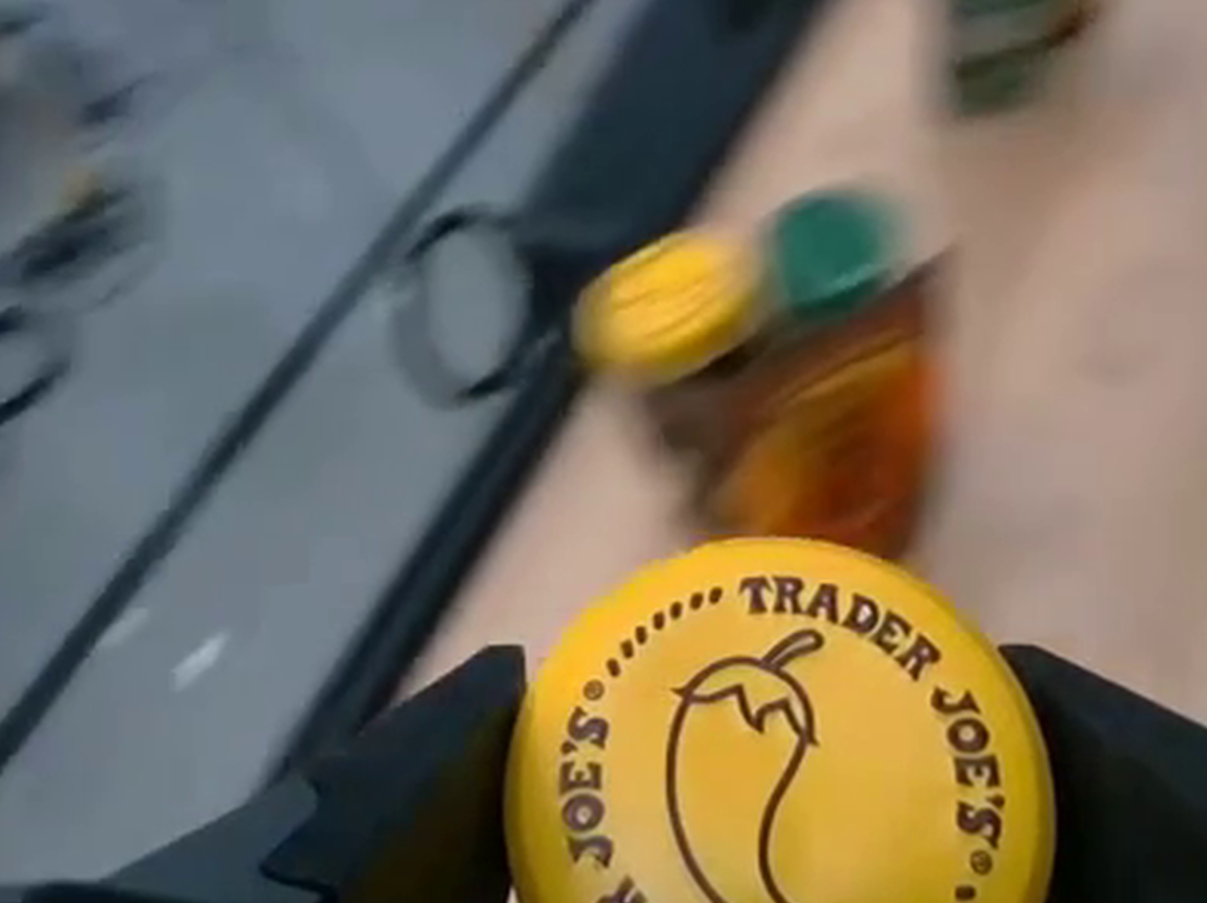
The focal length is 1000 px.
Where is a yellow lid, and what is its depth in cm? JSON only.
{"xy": [778, 818], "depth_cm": 8.4}
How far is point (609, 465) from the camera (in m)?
0.40
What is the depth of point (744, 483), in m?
0.31
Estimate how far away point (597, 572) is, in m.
0.38
